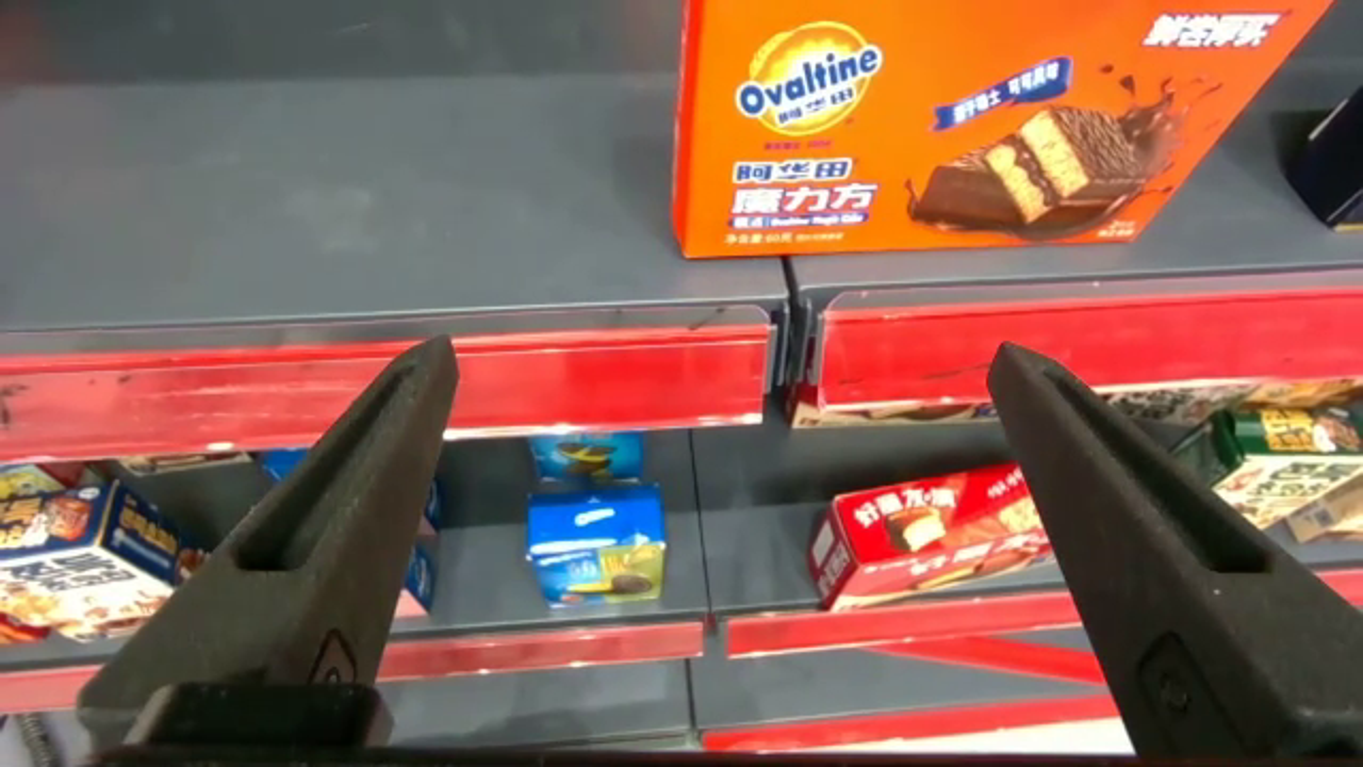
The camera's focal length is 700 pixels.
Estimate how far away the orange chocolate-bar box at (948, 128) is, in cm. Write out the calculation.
Real size ≈ 17.9 cm
Edge pixels: (678, 128), (1225, 128)
Apparent size = 1225 − 678 = 547 px
Distance = focal length × real size / apparent size = 700 × 17.9 / 547 = 22.9 cm
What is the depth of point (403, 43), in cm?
33.2
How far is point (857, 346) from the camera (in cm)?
25.8
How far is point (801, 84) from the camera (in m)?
0.202
